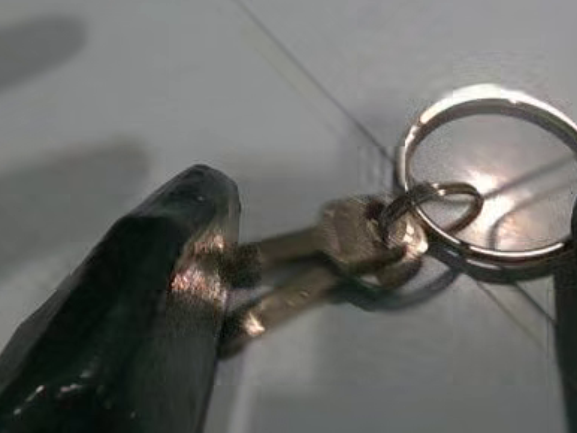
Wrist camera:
Question: Does the spot at pixel <3, 141> sit beyond the 6 cm mark from the camera?
Answer: yes

Question: Give me the range from the camera to the spot at pixel <355, 133>.
Answer: 11.7 cm

Question: Camera distance of the spot at pixel <450, 347>?
Answer: 9.6 cm

Question: Give me the depth of the spot at pixel <413, 160>.
Answer: 11.4 cm

Question: How far away from the viewer does the spot at pixel <60, 61> sit?
Answer: 13.8 cm

